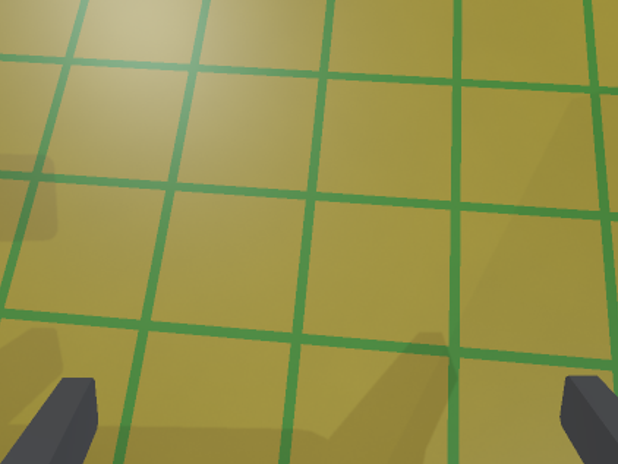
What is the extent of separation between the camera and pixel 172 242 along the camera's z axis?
8.56 inches

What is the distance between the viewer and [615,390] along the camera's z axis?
0.643 ft

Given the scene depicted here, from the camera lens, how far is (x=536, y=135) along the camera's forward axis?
0.225 metres

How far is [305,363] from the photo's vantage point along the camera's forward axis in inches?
7.97

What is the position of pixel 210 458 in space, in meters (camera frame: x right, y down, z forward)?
(-0.028, 0.063, 0.194)

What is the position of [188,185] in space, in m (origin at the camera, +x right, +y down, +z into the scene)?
(-0.040, -0.015, 0.224)

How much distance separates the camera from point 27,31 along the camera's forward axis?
249mm

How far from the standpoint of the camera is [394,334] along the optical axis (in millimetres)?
204

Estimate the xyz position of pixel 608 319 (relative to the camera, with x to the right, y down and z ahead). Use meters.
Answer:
(0.088, 0.026, 0.203)

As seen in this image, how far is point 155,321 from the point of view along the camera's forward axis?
0.685 feet

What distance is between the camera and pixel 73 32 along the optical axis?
24.8cm

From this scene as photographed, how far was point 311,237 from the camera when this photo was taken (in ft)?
0.708
